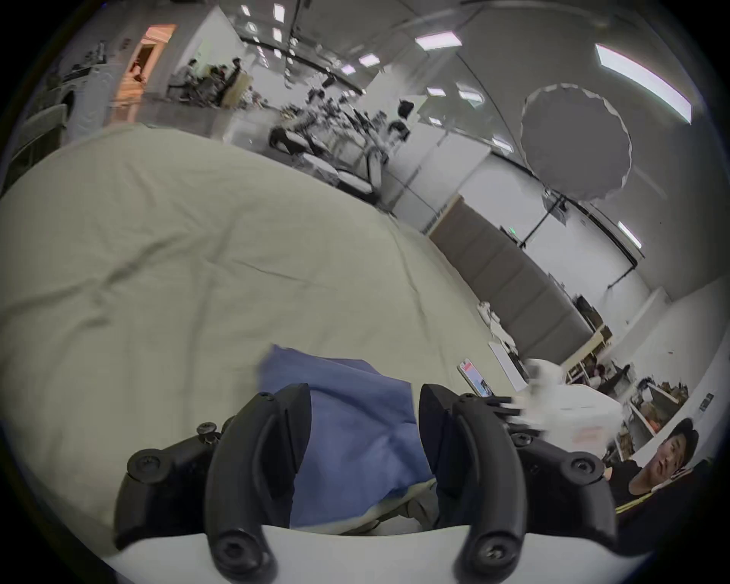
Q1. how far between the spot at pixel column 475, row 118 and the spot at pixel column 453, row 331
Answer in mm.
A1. 9755

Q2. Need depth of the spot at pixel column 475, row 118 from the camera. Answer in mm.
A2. 5960

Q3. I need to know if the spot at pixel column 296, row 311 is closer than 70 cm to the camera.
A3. yes

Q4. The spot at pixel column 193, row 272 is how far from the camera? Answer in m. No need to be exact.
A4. 0.23

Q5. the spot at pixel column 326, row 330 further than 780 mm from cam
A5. no

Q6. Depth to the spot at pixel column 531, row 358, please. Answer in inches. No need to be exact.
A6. 30

